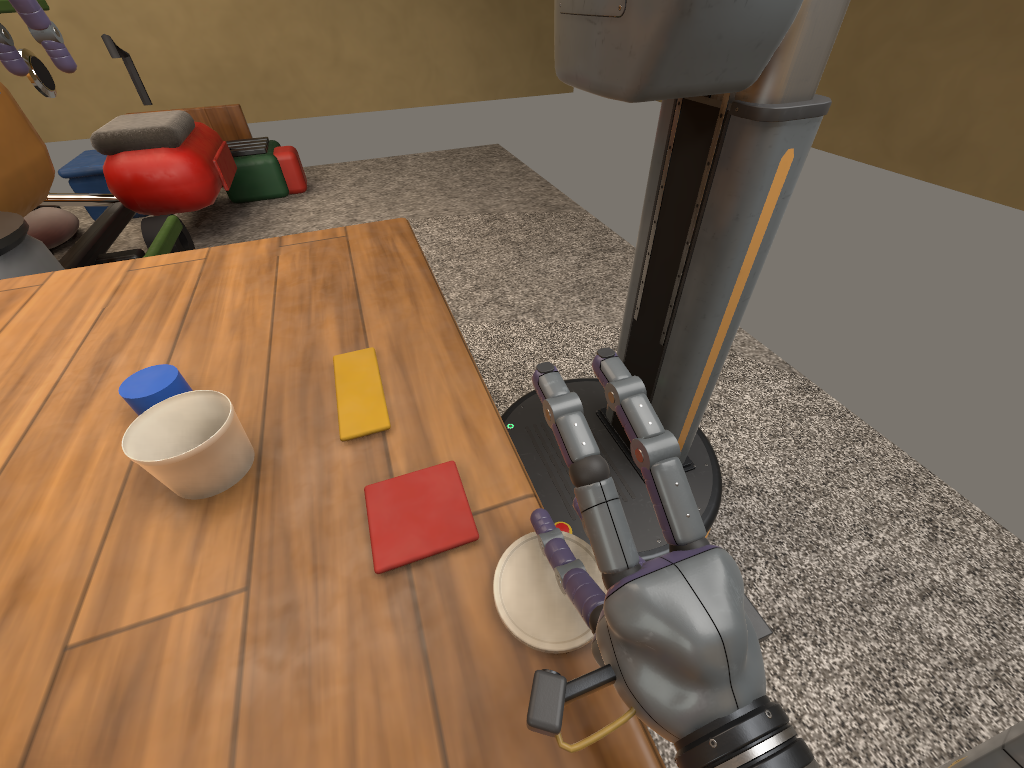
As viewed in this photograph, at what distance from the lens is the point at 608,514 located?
0.773ft

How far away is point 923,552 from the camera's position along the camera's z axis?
1.160 m

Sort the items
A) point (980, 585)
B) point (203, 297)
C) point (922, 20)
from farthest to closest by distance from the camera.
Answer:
point (922, 20) → point (980, 585) → point (203, 297)

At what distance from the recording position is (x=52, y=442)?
20.62 inches

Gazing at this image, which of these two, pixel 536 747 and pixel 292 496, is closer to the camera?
pixel 536 747

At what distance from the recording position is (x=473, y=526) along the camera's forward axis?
420 mm

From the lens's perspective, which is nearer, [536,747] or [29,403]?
[536,747]

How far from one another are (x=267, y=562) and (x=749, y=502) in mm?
1296

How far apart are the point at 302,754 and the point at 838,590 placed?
1282mm

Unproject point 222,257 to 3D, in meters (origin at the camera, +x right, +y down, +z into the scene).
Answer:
(-0.594, -0.260, 0.885)

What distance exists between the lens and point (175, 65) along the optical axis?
15.586 feet

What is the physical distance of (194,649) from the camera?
13.92 inches

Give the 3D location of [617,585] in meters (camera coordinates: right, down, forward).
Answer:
(0.055, 0.106, 0.226)

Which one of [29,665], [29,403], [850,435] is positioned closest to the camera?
[29,665]

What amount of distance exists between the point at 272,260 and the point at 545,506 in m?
0.782

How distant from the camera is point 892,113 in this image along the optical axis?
333.2 cm

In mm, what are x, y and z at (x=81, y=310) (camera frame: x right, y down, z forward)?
(-744, -127, 746)

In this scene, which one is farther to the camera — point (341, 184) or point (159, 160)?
point (341, 184)

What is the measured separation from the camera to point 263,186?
10.436 ft

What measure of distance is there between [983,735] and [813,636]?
309mm

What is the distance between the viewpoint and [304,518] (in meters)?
0.440

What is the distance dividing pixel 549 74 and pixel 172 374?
707.4 cm

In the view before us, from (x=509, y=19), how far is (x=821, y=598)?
6868 mm
